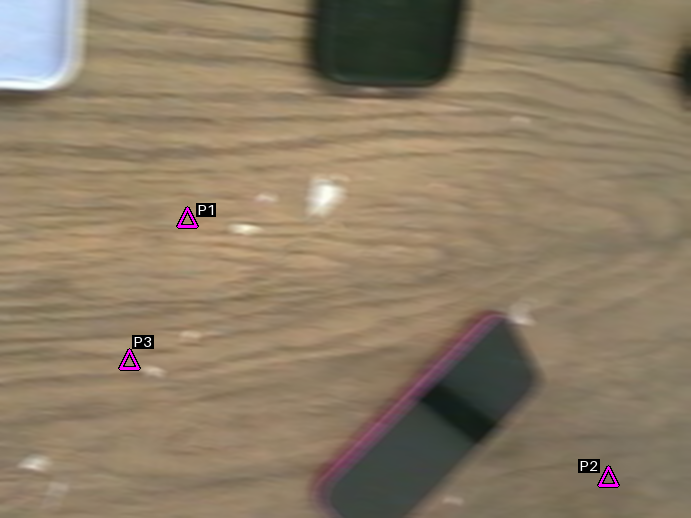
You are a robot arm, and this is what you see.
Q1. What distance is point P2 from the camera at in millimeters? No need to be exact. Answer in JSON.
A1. {"estimate_mm": 626}

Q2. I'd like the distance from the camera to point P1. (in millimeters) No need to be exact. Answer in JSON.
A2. {"estimate_mm": 377}

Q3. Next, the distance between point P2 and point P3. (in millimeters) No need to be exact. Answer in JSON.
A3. {"estimate_mm": 393}

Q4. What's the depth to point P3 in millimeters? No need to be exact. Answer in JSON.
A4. {"estimate_mm": 380}

